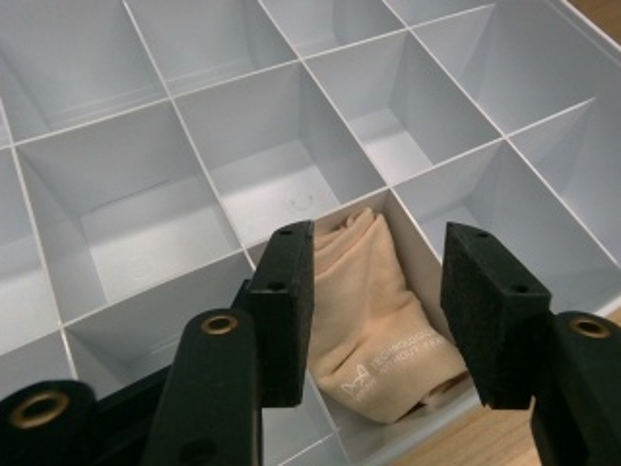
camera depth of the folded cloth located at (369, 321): 16.9 cm
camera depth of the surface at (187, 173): 22.4 cm
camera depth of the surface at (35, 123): 22.0 cm
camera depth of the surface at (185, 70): 25.8 cm
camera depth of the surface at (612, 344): 6.0 cm
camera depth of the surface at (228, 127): 21.0 cm
